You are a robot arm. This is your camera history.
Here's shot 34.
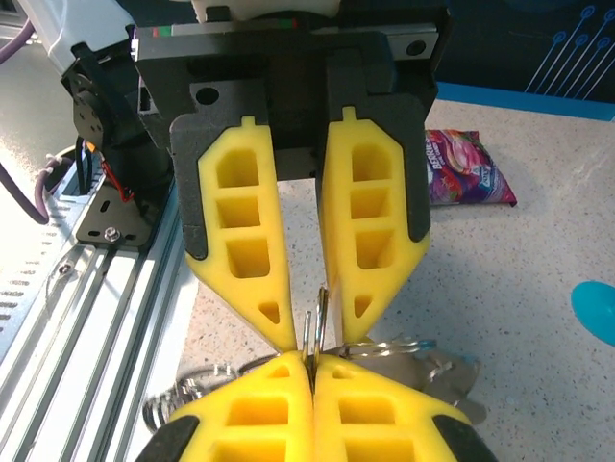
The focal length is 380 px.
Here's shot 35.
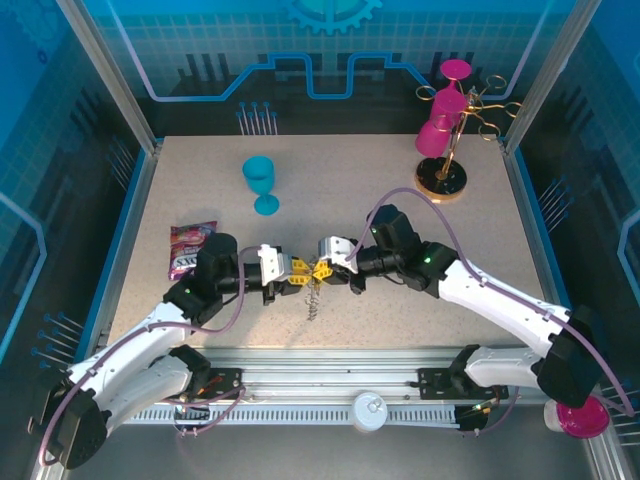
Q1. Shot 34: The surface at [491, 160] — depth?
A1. 474 millimeters

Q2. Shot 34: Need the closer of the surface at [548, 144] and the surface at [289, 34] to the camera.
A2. the surface at [289, 34]

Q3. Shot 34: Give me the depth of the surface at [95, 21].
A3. 289 millimeters

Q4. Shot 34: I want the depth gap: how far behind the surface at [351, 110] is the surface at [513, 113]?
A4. 502 millimeters

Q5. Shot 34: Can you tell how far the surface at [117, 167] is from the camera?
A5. 359 millimeters

